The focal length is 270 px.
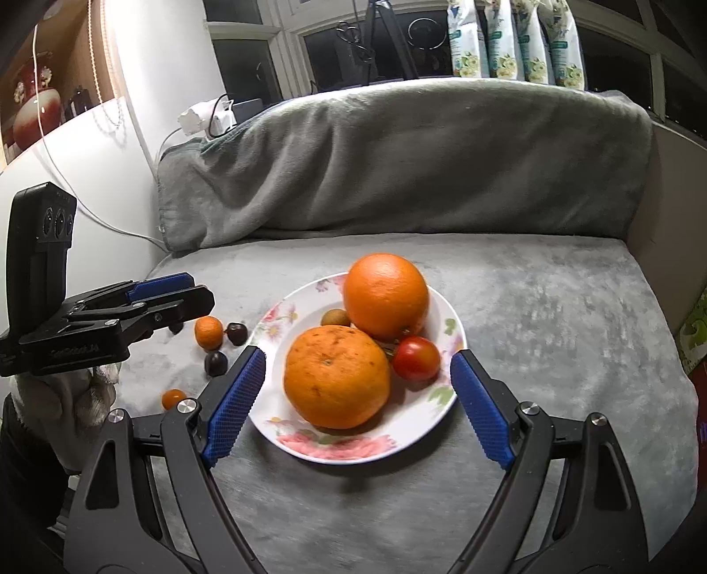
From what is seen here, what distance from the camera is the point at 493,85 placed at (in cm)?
21.0

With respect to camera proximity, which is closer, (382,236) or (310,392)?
(310,392)

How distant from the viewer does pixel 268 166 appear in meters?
0.356

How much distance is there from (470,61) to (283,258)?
0.442m

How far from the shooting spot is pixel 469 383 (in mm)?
93

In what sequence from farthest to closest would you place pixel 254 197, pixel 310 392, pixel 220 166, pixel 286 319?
pixel 254 197 → pixel 220 166 → pixel 286 319 → pixel 310 392

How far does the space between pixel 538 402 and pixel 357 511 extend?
146 mm

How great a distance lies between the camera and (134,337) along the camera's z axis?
10.5cm

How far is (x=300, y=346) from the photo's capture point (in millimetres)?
171

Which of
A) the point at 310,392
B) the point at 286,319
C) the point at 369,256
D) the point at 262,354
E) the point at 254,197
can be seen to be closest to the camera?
the point at 262,354

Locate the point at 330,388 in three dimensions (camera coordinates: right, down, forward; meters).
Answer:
(-0.015, 0.063, 0.148)

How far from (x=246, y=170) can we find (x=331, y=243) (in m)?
0.168

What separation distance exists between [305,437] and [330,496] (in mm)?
47

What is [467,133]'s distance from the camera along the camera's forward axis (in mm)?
252

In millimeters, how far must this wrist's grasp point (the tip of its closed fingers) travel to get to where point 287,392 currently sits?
68

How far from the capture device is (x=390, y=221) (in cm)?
36.3

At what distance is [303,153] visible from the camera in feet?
1.037

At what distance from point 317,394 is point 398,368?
5.8cm

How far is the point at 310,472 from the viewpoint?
0.151 meters

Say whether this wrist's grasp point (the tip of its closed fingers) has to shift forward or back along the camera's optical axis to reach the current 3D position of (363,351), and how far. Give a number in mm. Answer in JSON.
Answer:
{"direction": "forward", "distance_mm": 35}

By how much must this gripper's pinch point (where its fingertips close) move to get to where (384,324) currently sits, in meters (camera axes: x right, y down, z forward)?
(0.018, -0.006, 0.053)

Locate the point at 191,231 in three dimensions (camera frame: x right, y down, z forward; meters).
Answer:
(-0.316, -0.091, 0.447)

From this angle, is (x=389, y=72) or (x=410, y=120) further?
(x=389, y=72)

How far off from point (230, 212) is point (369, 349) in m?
0.369

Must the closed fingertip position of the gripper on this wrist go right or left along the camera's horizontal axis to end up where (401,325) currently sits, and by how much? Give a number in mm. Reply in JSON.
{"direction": "right", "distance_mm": 30}

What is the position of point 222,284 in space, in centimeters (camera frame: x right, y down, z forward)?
(-19.4, 0.8, 36.1)

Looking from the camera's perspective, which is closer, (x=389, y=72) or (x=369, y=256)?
(x=369, y=256)
